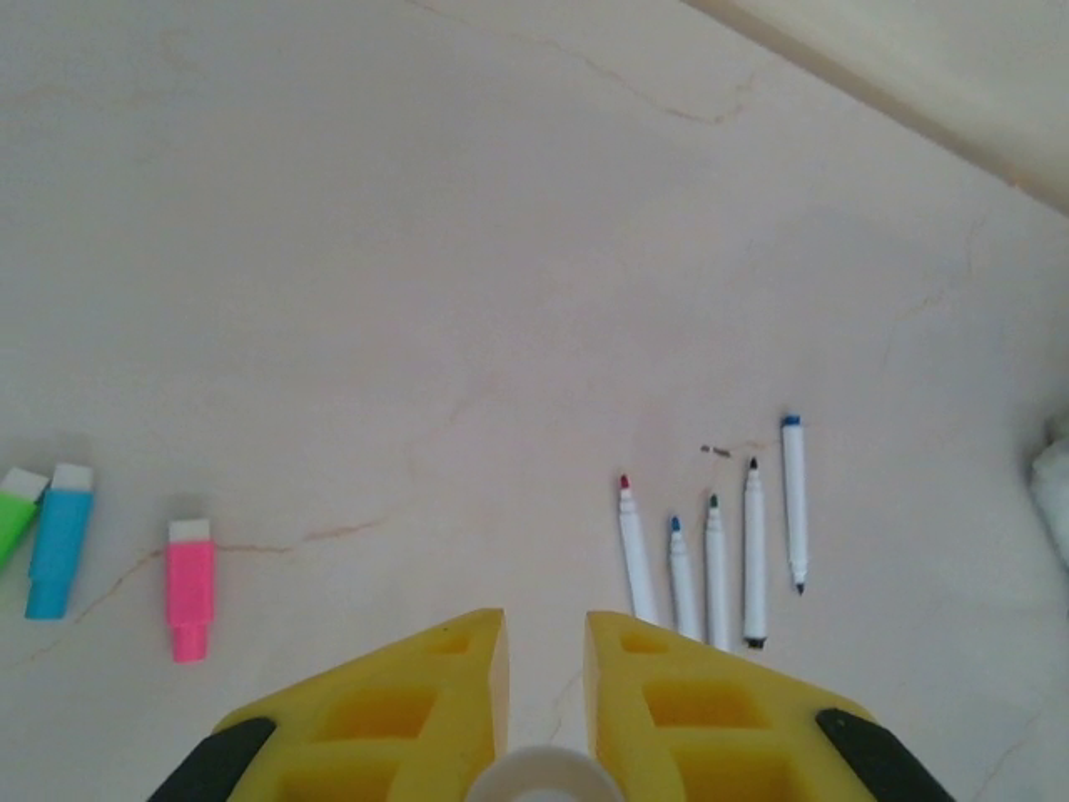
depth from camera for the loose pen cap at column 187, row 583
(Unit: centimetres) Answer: ~19.3 centimetres.
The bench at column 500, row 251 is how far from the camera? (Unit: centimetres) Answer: ~27.1 centimetres.
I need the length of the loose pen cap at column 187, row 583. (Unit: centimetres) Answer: ~4.2 centimetres.
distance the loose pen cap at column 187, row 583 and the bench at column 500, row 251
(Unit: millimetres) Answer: ~165 millimetres.
